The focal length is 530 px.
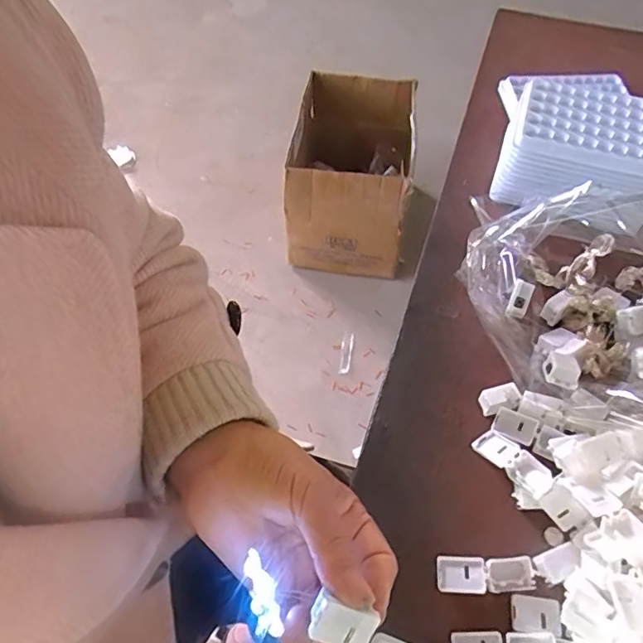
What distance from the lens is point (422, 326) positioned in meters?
0.417

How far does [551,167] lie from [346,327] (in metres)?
0.835

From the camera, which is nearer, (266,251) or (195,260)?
(195,260)

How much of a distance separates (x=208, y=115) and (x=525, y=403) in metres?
1.651

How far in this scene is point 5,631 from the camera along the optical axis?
0.185 meters

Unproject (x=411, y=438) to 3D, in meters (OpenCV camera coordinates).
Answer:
(0.062, 0.081, 0.369)

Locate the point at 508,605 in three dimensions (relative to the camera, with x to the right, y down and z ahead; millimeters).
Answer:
(109, 165, 311)

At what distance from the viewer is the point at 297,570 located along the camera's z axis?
0.289 m

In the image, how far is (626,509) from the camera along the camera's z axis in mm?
307

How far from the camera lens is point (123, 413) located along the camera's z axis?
0.883 ft

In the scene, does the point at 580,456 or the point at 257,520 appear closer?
the point at 257,520

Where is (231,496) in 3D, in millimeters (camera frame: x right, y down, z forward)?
(-47, 91, 276)

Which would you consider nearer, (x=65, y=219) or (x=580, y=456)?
(x=65, y=219)

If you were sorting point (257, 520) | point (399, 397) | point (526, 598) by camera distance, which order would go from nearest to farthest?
point (257, 520), point (526, 598), point (399, 397)

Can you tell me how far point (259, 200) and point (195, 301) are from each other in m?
1.195

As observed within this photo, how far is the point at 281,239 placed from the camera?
4.695 ft

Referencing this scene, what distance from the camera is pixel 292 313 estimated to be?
4.216 feet

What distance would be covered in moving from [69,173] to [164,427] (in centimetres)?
14.2

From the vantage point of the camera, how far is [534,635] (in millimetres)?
299

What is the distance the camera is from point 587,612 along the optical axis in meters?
0.283

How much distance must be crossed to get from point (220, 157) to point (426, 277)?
1.343 metres

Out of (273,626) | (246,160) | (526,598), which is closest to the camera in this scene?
(273,626)

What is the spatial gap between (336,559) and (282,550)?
2.42 inches
